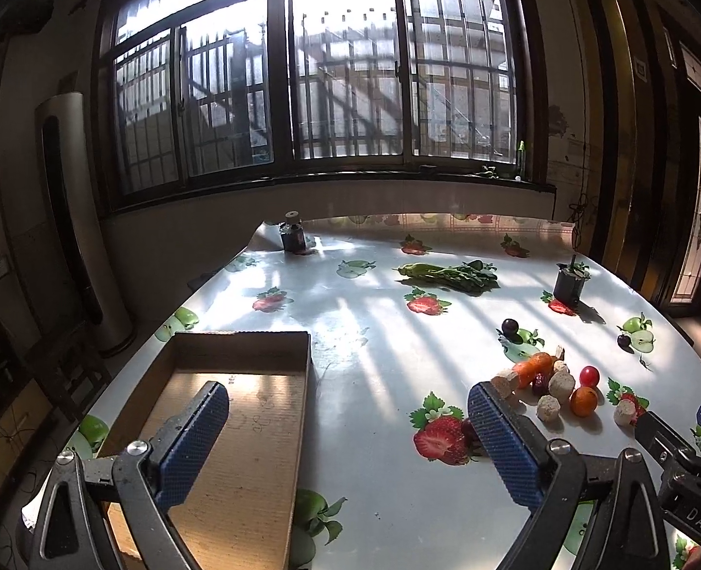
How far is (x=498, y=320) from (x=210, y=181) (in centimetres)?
157.8

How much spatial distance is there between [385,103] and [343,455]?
1.446 metres

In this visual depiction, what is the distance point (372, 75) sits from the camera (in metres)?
1.181

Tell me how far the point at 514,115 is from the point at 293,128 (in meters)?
1.120

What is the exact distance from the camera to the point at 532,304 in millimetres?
452

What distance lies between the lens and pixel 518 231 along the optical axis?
67.4cm

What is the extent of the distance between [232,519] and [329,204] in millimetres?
1285

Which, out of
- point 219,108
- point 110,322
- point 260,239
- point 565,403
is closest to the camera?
point 565,403

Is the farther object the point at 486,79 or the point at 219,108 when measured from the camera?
the point at 219,108

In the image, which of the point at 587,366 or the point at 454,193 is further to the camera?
the point at 454,193

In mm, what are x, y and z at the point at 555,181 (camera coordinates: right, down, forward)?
(1024, -530, 1174)

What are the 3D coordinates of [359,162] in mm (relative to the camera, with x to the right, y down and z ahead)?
(46, -598, 1375)

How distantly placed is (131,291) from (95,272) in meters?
0.357

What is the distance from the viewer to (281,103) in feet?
4.151

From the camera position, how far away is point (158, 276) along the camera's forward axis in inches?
62.02

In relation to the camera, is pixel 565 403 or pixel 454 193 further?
pixel 454 193

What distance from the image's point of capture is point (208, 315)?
0.469 metres

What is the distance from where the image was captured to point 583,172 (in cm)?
110.8

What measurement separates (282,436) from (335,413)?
61mm

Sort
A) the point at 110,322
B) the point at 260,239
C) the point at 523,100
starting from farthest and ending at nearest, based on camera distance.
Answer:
the point at 110,322, the point at 523,100, the point at 260,239

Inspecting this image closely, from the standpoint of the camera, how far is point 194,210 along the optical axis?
138.5 cm

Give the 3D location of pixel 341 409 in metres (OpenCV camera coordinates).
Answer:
(-0.010, 0.130, 0.294)

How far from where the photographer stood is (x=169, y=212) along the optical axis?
1393 mm
